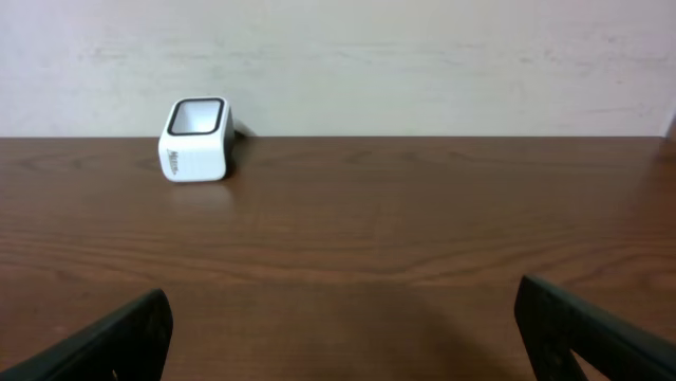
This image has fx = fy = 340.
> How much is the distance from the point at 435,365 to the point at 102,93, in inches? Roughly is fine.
About 26 in apart.
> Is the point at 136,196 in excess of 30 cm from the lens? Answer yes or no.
Yes
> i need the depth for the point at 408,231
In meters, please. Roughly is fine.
0.38 m from the camera.
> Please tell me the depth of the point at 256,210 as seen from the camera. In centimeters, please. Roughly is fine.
Roughly 42 cm from the viewpoint.
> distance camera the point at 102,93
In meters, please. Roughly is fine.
0.59 m, roughly.
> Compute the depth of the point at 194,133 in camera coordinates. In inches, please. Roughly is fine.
That's 18 in.
